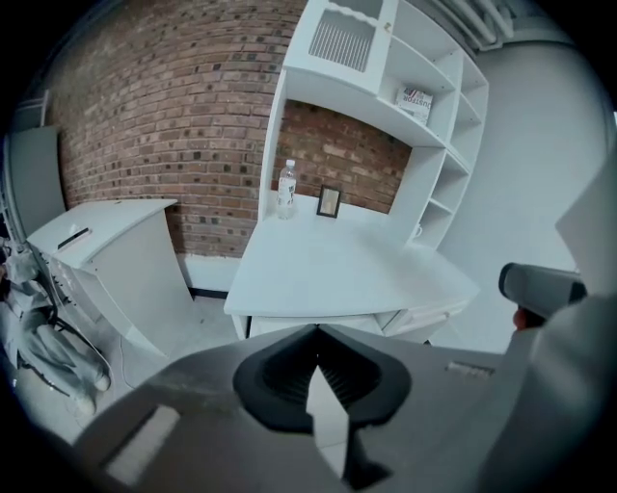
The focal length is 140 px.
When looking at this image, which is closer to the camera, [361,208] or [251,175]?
[251,175]

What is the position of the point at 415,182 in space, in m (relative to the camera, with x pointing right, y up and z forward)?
(0.521, 0.339, 0.606)

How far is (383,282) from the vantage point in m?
0.354

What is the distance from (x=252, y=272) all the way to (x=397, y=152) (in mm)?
949

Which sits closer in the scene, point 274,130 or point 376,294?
point 376,294

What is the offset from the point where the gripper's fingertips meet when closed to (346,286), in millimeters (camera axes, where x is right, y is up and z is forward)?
(70, -30, 205)

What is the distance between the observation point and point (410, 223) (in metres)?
0.639

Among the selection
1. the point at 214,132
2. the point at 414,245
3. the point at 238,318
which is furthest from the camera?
the point at 414,245

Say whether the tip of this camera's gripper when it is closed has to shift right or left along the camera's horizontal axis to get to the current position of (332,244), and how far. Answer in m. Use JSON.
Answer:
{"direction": "right", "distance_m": 0.059}

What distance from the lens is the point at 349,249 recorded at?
468 millimetres

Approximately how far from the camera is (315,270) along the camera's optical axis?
1.123ft

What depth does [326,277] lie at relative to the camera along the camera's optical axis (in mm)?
326

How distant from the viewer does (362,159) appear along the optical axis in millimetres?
684

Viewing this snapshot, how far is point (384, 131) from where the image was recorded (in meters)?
0.602

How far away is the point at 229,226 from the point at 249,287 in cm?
66.2

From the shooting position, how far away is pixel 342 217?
766mm

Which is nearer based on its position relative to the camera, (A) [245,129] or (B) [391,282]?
(B) [391,282]

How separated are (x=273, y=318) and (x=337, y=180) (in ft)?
2.343

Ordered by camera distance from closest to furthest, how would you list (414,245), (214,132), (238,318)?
(238,318) → (214,132) → (414,245)

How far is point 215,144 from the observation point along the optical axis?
532 mm

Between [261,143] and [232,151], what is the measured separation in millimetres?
146

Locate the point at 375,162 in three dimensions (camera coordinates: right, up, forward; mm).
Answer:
(353, 485, 698)

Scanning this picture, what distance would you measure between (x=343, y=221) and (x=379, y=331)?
522 millimetres

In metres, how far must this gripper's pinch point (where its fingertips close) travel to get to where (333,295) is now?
0.183

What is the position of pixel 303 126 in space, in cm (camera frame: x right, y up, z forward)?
(-4.1, 57.7, 56.1)

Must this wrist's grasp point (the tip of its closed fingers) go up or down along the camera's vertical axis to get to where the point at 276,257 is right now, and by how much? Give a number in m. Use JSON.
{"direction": "up", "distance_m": 0.033}

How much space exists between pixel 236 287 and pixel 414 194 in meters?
0.825
